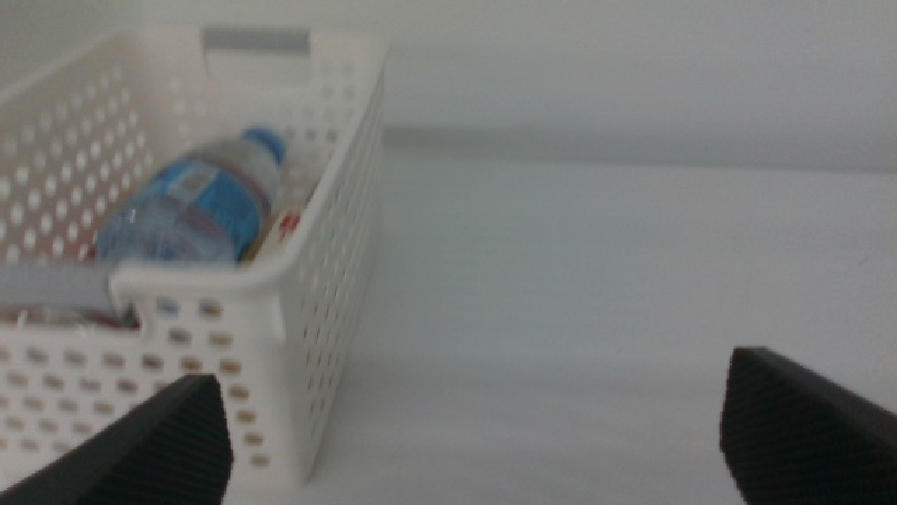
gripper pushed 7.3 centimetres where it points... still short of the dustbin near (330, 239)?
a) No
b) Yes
b

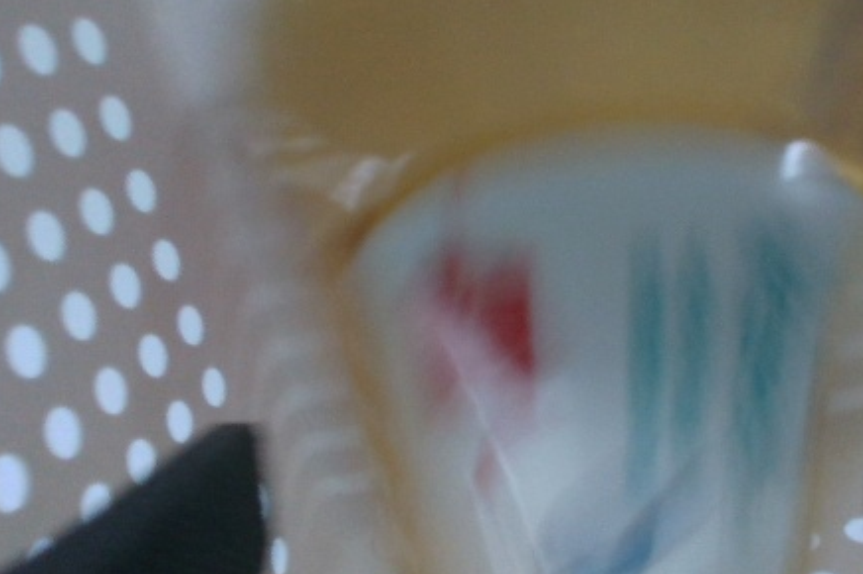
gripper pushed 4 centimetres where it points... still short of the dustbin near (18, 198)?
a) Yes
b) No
a

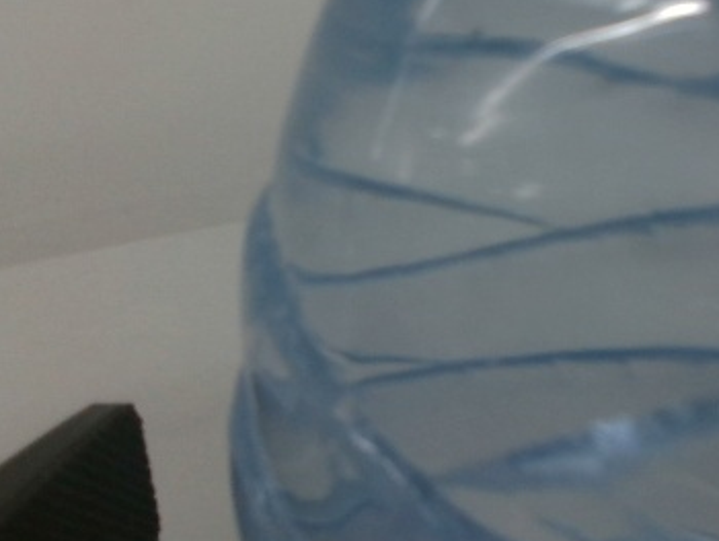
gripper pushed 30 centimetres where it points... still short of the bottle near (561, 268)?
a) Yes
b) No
b

